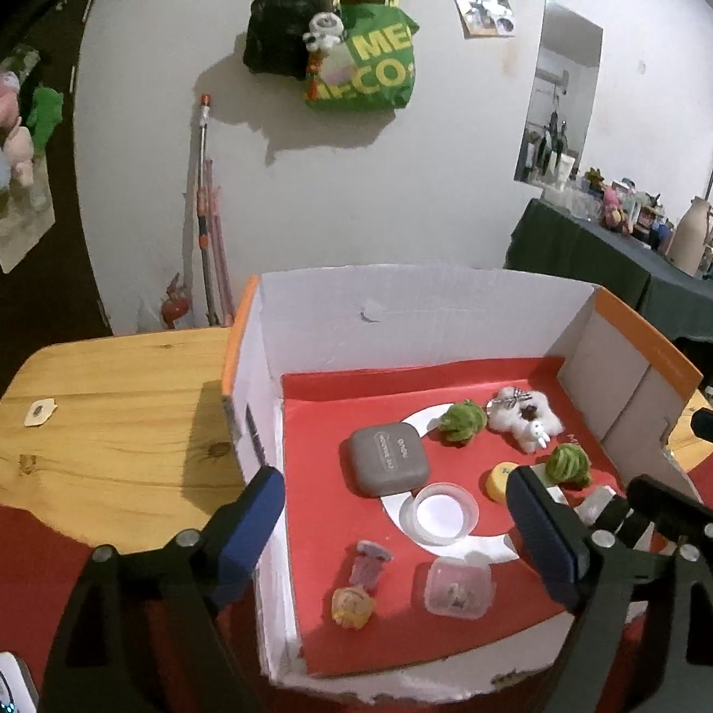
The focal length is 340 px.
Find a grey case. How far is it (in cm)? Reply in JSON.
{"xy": [390, 459], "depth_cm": 20.9}
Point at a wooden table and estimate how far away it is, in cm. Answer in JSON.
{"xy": [109, 417], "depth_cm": 22.4}
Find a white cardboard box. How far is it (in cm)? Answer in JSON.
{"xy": [422, 307], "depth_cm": 24.0}
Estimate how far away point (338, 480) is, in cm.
21.4
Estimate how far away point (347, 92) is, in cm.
69.3
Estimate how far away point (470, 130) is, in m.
0.93
